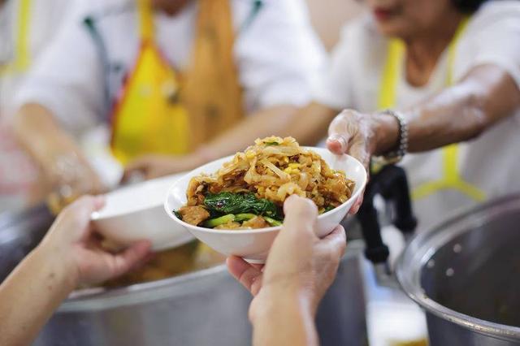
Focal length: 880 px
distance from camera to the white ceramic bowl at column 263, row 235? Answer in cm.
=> about 74.7 centimeters
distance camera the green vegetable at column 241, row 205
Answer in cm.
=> about 78.7 centimeters
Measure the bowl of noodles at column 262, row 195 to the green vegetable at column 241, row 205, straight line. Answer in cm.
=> about 2.1 centimeters
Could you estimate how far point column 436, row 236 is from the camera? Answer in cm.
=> about 100.1 centimeters
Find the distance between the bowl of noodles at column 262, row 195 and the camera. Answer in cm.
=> about 78.1 centimeters
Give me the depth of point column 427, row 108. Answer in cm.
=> about 103.9 centimeters
